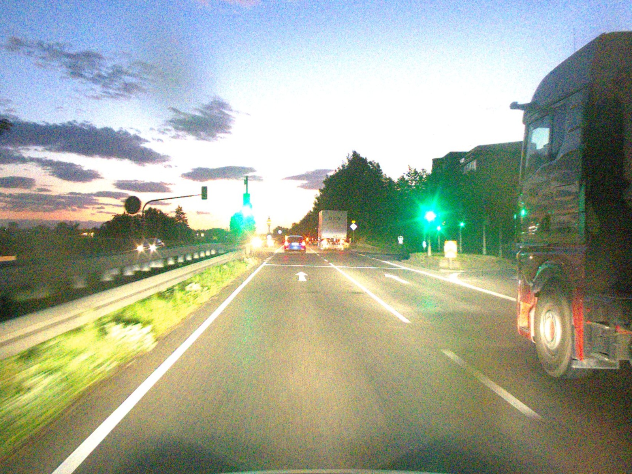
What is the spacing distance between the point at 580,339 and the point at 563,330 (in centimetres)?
43

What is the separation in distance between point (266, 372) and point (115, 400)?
5.86ft

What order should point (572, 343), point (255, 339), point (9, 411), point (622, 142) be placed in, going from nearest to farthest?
1. point (9, 411)
2. point (622, 142)
3. point (572, 343)
4. point (255, 339)

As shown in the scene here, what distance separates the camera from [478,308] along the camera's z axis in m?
13.9

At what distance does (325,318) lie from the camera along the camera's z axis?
11.7 metres

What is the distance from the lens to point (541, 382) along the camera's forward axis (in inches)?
272

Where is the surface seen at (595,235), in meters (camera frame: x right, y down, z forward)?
(2.81, -0.01, 6.46)

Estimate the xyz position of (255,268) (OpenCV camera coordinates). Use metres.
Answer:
(-2.62, 1.29, 27.70)

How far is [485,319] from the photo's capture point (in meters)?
12.2

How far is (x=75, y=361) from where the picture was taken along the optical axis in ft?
20.4

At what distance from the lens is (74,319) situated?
7.14 meters

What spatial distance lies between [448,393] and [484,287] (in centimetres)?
1417

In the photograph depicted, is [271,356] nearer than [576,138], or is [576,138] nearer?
[576,138]

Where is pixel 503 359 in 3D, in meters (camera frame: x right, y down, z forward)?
(2.40, 1.49, 8.19)

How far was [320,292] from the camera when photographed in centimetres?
1683

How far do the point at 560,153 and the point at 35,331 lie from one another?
19.5 feet

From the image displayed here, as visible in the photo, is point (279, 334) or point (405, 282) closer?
point (279, 334)

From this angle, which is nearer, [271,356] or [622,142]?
[622,142]

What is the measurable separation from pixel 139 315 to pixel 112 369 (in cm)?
295

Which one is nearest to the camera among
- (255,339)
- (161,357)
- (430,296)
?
(161,357)

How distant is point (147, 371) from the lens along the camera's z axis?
7.02 meters

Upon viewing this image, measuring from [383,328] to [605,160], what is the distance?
5.21 meters

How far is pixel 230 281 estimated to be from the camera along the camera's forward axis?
62.3ft
